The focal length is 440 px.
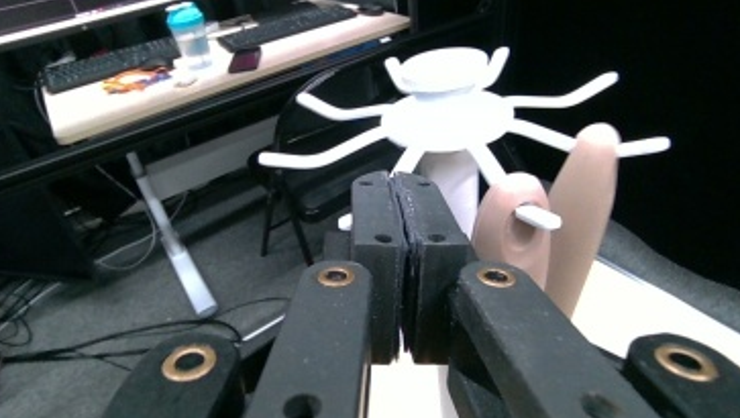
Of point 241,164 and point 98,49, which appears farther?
point 241,164

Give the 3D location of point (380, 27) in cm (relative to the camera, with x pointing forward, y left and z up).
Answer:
(135.4, -3.0, 55.7)

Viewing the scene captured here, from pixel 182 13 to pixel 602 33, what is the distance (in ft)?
3.673

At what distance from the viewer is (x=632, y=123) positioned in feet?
4.156

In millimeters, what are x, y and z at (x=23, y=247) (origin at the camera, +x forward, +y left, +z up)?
(1434, 1161, -130)

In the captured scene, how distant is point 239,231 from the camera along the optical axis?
179.2cm

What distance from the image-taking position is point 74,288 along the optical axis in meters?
1.602

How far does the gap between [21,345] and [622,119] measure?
199.9cm

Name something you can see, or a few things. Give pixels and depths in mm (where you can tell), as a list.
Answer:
- crown (449,119)
- bottle (190,31): 1138 mm

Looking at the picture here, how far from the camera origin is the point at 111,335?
4.638 ft

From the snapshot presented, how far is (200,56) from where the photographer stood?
1183mm

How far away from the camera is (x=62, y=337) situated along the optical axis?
1.419 meters

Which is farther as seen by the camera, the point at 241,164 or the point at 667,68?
the point at 241,164

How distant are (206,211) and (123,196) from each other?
0.340 metres

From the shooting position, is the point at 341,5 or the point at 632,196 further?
the point at 341,5

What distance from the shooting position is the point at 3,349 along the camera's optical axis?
1.388m

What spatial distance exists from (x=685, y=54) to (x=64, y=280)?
198.8 cm

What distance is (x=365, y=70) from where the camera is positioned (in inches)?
42.33
